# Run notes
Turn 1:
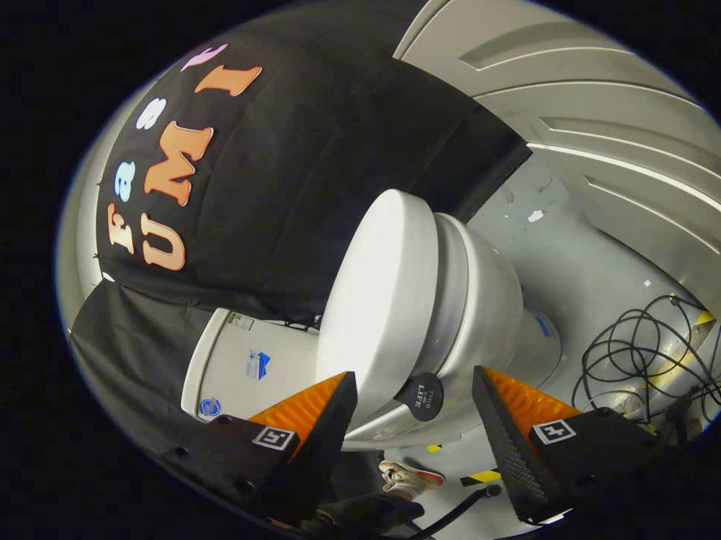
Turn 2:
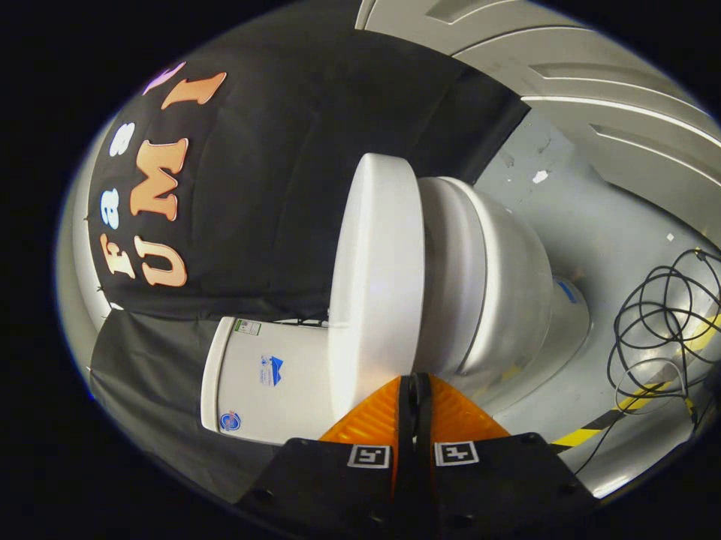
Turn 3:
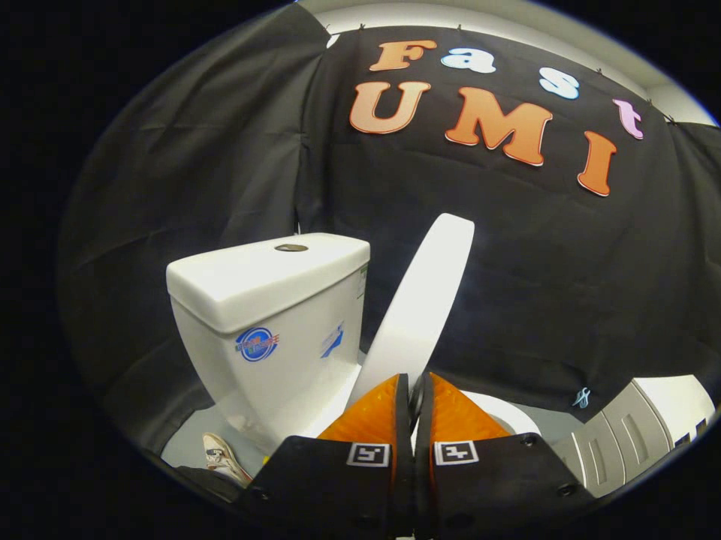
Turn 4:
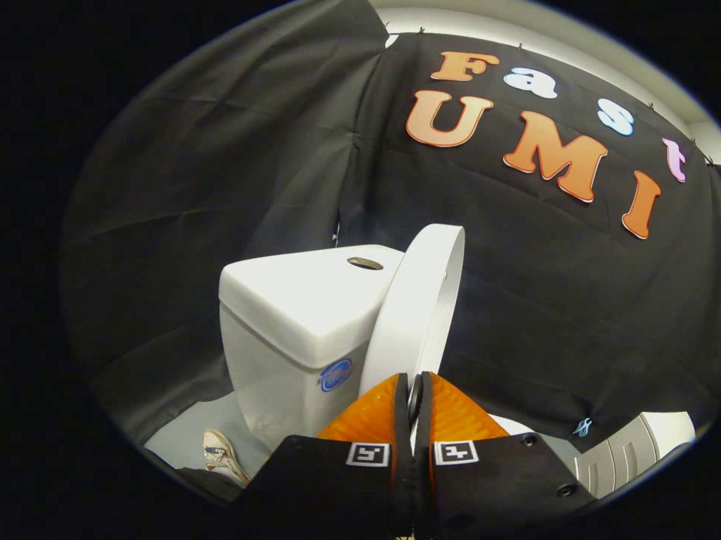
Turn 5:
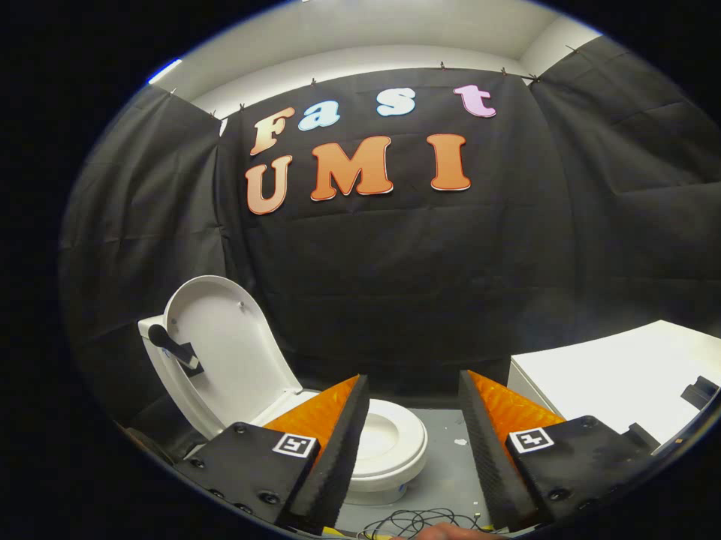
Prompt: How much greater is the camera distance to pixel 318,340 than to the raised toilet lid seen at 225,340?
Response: 693 mm.

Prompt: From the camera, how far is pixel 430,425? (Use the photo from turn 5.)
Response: 881 mm.

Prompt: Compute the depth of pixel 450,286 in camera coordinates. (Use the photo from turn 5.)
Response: 1000 mm.

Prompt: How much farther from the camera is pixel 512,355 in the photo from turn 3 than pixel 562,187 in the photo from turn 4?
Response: 245 mm.

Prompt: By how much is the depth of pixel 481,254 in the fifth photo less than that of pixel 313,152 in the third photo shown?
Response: 200 mm.

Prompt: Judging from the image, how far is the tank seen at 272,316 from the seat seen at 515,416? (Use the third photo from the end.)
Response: 594 mm.

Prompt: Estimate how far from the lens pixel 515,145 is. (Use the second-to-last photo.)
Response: 727 mm.

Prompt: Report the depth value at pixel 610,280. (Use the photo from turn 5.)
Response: 708 mm.

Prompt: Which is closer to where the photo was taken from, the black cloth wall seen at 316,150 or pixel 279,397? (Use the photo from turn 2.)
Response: Pixel 279,397.

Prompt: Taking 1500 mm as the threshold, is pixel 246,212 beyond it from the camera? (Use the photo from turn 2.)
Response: No.

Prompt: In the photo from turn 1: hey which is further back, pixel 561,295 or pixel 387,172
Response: Pixel 387,172.

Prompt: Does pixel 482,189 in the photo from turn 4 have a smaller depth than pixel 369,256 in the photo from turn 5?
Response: Yes.

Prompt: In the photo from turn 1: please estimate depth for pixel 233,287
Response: 1301 mm.

